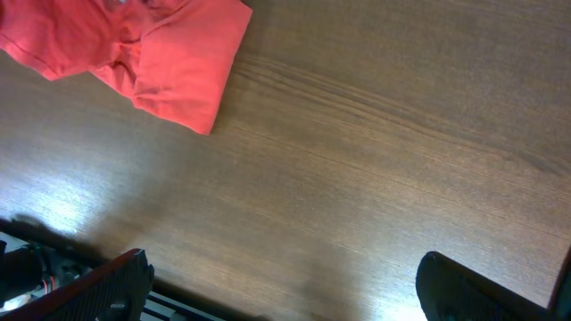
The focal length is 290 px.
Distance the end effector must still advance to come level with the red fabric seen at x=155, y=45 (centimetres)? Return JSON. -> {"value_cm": 33.1}
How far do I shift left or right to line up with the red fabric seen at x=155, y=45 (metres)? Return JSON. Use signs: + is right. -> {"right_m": -0.169}
